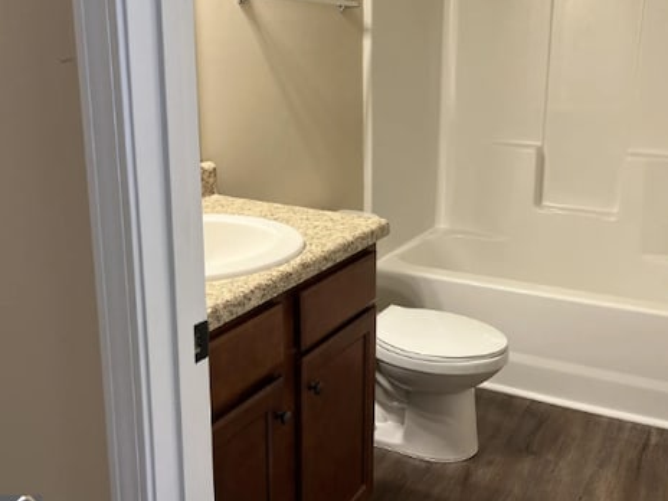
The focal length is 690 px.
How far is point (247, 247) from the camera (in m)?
1.604
